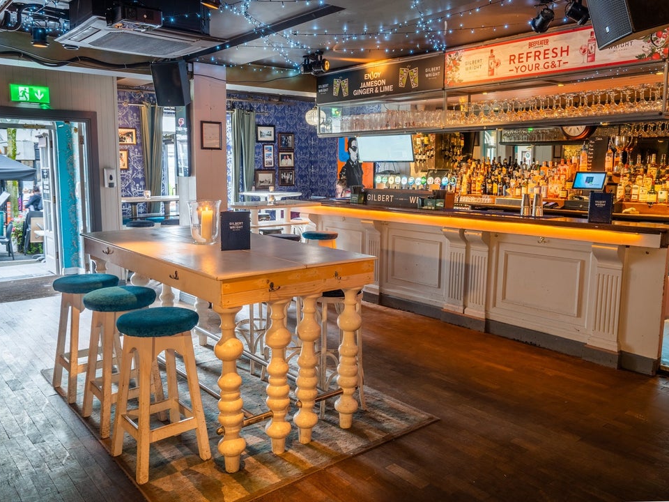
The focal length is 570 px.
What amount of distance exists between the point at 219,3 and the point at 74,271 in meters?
5.20

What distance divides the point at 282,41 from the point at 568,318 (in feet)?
13.0

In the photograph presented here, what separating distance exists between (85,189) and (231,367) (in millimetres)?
5641

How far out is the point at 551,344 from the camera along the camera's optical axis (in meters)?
4.78

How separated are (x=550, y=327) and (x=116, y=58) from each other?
17.3ft

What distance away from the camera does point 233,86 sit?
25.3 ft

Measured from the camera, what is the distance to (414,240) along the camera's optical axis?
230 inches

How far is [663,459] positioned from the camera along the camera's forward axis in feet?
9.84

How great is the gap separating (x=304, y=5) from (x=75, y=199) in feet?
16.0

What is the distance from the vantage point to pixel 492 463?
9.65 feet

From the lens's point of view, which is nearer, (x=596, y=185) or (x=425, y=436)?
(x=425, y=436)

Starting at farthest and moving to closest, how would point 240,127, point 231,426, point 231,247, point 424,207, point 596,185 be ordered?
1. point 240,127
2. point 596,185
3. point 424,207
4. point 231,247
5. point 231,426

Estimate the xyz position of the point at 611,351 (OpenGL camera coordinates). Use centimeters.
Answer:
(211, -76, -437)

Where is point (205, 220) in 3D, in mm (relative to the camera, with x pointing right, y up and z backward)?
(-802, 189, -3579)

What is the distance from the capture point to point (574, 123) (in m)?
5.33

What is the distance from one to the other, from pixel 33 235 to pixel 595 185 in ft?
29.9

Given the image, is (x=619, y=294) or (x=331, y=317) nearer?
(x=619, y=294)

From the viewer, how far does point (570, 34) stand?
5.00m

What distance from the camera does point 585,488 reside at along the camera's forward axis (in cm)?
272

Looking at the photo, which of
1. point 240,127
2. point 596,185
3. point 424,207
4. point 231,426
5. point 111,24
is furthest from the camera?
point 240,127

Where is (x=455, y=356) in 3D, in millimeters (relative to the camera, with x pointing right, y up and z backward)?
(967, -845, -4591)

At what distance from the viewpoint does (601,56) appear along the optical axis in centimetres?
484
